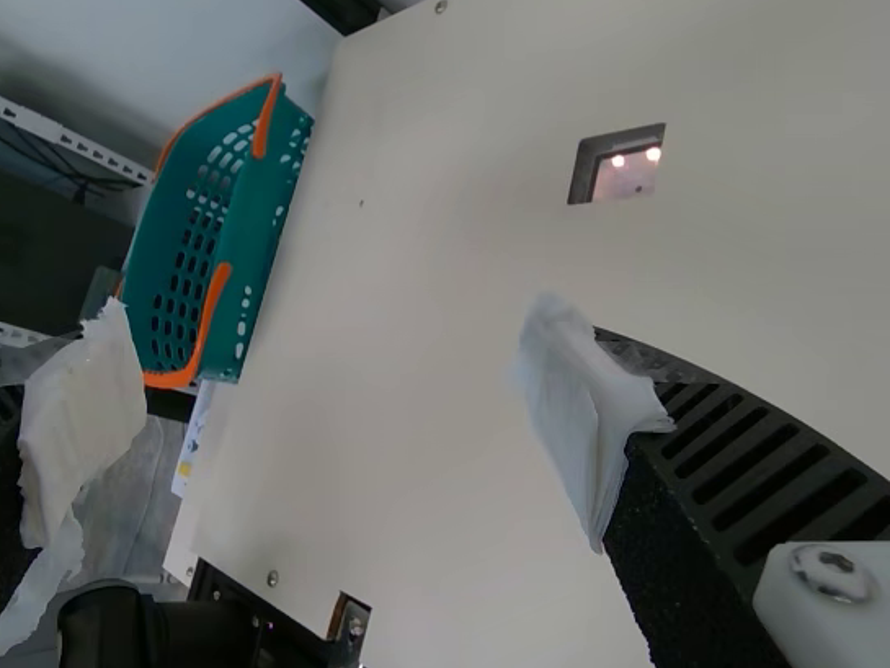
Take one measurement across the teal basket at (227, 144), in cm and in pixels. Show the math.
Physical size ≈ 38.6 cm
Edge pixels: (163, 388), (251, 85)
Apparent size = √((251 - 163)² + (388 - 85)²) = 316 px
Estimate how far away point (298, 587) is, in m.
0.541
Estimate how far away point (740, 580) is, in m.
0.065
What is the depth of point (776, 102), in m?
0.361
